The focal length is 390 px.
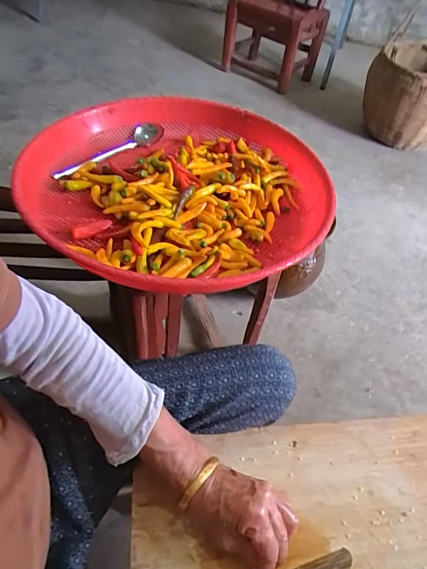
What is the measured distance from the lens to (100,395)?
0.380m

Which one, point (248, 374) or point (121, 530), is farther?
point (121, 530)

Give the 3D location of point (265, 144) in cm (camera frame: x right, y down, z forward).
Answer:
(10.0, -26.8, 74.2)

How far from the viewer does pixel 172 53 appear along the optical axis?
2161 mm

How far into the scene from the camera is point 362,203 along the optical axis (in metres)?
1.320

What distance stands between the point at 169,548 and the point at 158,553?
1.1cm

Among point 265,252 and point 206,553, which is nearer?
point 206,553

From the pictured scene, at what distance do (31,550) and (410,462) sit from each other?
0.425 metres

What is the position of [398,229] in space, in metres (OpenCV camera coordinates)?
(0.603, -0.180, 1.260)

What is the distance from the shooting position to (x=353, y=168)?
145.2cm

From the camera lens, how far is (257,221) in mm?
606

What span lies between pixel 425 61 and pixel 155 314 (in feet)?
5.350

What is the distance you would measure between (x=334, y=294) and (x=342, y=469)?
662 millimetres

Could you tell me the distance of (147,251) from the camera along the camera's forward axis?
0.515 meters

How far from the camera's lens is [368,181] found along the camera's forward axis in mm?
1411

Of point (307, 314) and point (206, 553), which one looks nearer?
point (206, 553)

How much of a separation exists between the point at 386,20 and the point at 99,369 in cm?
252.4

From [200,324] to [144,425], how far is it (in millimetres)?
572

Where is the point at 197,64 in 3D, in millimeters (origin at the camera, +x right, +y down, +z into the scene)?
(-84, -1165, 2057)

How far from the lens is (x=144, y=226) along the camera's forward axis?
0.551 metres

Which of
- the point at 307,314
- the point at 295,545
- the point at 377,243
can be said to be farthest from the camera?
the point at 377,243

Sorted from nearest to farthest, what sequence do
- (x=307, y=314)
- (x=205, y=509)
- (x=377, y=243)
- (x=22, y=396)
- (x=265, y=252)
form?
(x=205, y=509), (x=22, y=396), (x=265, y=252), (x=307, y=314), (x=377, y=243)

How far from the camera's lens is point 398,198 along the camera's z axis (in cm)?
135.8
